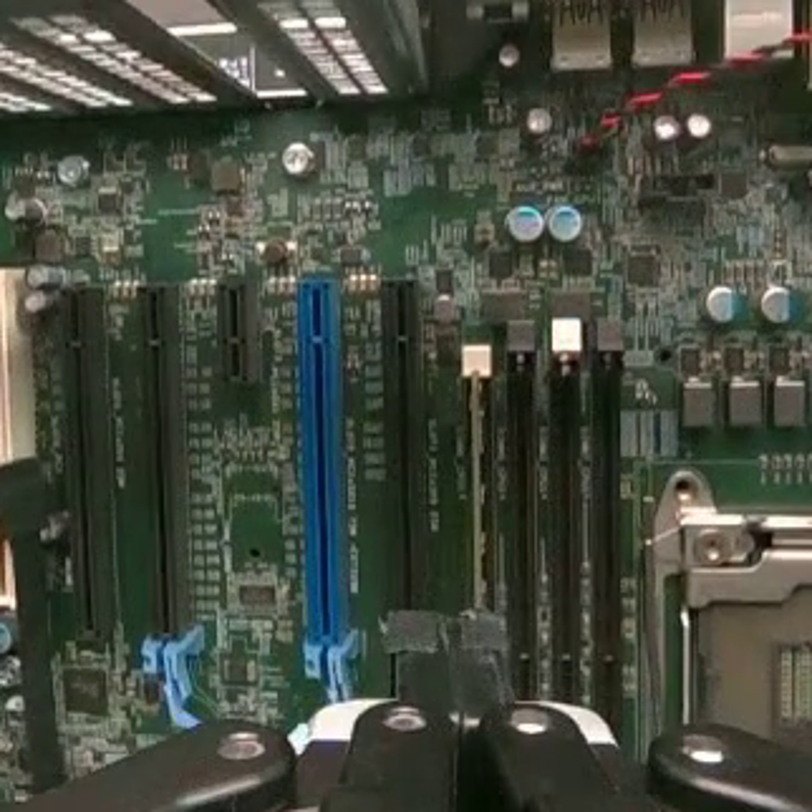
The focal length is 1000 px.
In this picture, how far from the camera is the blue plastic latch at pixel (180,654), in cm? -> ~24.8 cm
